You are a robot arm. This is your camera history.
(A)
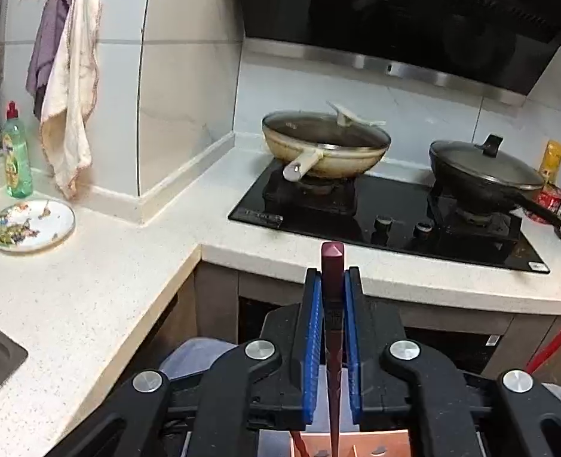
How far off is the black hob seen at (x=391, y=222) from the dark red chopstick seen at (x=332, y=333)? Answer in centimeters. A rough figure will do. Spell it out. seventy centimetres
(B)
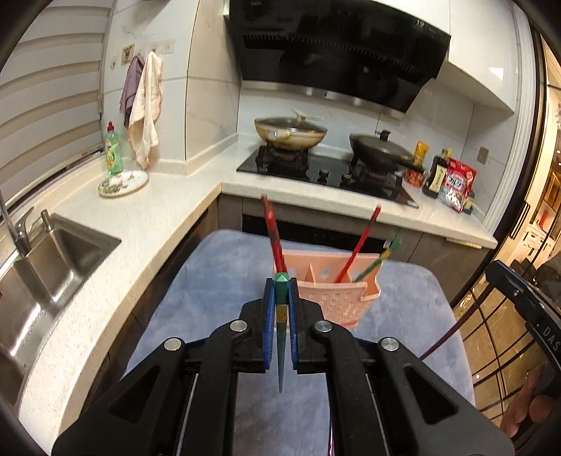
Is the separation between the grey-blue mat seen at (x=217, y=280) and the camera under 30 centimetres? no
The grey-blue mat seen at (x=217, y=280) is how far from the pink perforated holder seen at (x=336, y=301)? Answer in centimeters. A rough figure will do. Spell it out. twenty-six centimetres
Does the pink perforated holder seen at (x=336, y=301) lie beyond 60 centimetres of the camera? no
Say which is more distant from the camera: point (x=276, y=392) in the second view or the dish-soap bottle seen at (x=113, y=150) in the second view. the dish-soap bottle seen at (x=113, y=150) in the second view
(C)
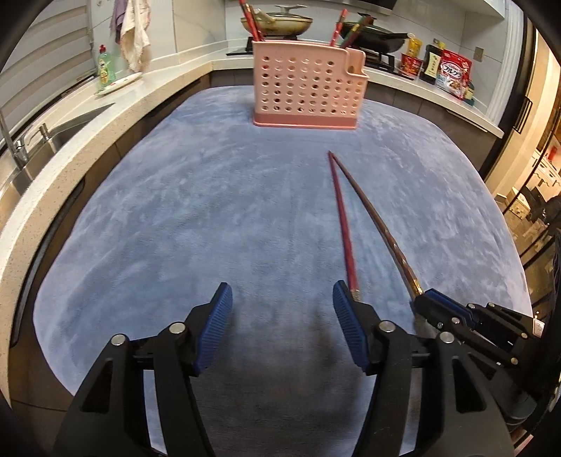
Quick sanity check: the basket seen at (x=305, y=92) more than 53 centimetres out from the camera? no
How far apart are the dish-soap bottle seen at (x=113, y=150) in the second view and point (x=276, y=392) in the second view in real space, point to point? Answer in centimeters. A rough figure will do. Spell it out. ninety-five centimetres
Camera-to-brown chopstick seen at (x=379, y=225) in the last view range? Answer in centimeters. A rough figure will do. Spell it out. twenty-one centimetres
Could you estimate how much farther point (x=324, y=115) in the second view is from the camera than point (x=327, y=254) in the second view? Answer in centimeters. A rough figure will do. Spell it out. seventy-two centimetres
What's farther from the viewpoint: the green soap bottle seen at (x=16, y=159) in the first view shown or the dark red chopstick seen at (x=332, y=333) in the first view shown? the green soap bottle
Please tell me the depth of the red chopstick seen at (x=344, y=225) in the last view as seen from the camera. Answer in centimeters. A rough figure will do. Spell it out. twenty-one centimetres
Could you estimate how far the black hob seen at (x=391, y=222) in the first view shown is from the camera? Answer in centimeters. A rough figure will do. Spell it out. seventy-eight centimetres
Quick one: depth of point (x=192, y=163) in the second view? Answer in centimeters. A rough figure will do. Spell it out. seventy-three centimetres
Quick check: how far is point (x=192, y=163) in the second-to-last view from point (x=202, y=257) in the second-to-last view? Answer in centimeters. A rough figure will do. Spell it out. forty-two centimetres
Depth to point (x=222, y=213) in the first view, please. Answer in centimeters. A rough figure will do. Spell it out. eighty-two centimetres
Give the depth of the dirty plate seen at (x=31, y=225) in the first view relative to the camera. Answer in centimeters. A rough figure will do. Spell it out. sixty-three centimetres
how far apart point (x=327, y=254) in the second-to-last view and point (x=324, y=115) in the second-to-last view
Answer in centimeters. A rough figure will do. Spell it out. ninety-nine centimetres
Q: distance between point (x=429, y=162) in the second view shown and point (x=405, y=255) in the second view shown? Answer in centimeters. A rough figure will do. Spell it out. seventy-three centimetres
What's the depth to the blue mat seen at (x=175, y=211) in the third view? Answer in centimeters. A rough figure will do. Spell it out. twenty-one centimetres
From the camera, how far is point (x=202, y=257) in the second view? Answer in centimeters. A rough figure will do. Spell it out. forty-nine centimetres
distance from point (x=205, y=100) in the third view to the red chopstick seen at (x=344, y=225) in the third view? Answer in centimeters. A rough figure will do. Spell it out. forty-three centimetres
